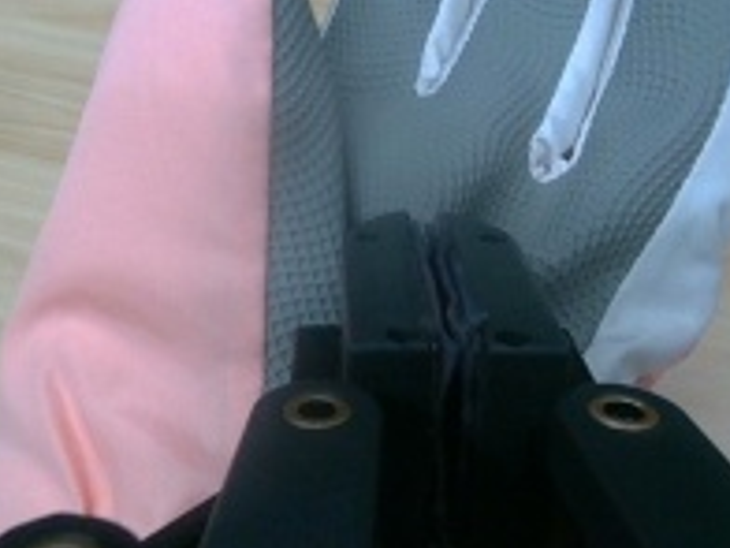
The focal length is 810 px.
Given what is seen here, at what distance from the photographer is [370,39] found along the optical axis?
5.54 inches

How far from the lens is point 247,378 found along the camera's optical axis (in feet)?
0.381

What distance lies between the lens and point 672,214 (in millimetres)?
97

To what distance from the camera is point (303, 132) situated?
11.3 cm

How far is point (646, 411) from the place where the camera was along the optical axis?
72 mm

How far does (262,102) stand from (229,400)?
4.3 cm

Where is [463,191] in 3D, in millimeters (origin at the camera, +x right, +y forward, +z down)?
(14, 116, -12)

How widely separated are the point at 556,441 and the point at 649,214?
3.9 cm

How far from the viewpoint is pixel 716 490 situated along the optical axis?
0.202 feet

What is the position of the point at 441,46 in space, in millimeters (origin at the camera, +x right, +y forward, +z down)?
(13, 133, -38)

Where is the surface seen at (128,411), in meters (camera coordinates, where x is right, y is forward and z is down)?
(-0.034, 0.115, 0.020)

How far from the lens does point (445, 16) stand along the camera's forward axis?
13.5 centimetres

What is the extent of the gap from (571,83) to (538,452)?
0.201 feet

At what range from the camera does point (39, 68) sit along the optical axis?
313 millimetres

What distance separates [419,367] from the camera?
0.248 feet

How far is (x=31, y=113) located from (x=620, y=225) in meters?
0.261
